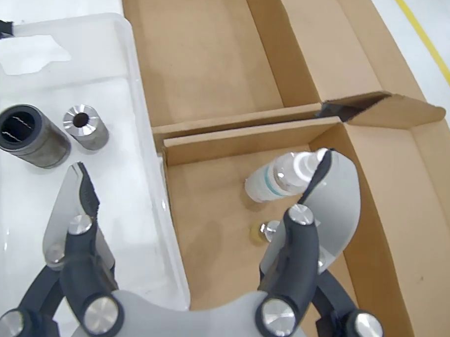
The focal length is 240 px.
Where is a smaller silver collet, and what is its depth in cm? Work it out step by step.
Pixel: (87, 130)
Edge pixels: (69, 109), (105, 144)
Span in the image = √((105 − 69)² + (144 − 109)²) = 50 px
Physical span ≈ 5.7 cm
Distance = focal length × physical span / span in the image = 240 × 5.7 / 50 = 27.4 cm
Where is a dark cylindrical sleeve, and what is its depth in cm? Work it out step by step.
Pixel: (30, 143)
Edge pixels: (21, 159), (43, 114)
Span in the image = √((43 − 21)² + (159 − 114)²) = 50 px
Physical span ≈ 5.1 cm
Distance = focal length × physical span / span in the image = 240 × 5.1 / 50 = 24.5 cm
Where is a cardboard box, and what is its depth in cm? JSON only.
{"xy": [411, 208], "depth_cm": 28.4}
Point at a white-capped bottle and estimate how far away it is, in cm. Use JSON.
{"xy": [281, 177], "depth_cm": 21.5}
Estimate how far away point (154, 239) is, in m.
0.280
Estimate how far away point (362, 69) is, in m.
0.376
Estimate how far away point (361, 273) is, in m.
0.271
